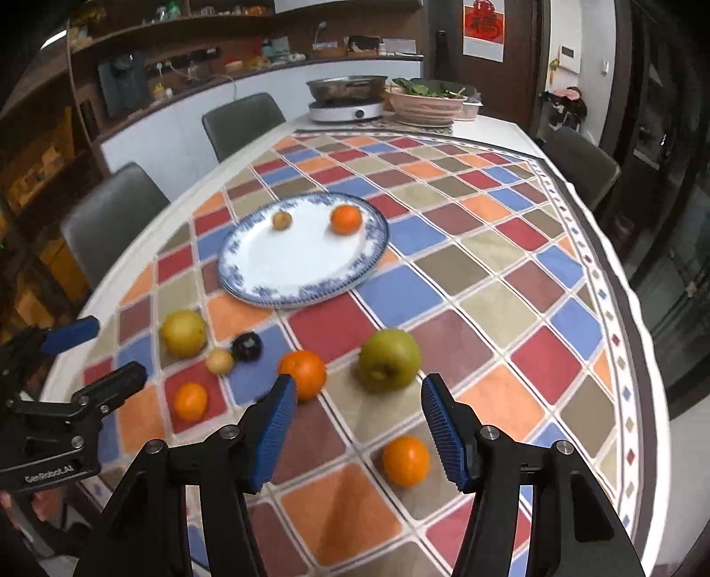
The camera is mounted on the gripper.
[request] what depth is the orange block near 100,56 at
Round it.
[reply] orange block not found
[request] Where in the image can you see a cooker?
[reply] 346,111
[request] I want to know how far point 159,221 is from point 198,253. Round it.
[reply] approximately 0.22 m
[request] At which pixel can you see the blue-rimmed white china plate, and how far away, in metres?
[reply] 284,270, 0.31 m
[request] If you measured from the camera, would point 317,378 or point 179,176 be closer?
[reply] point 317,378
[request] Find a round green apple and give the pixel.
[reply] 390,359
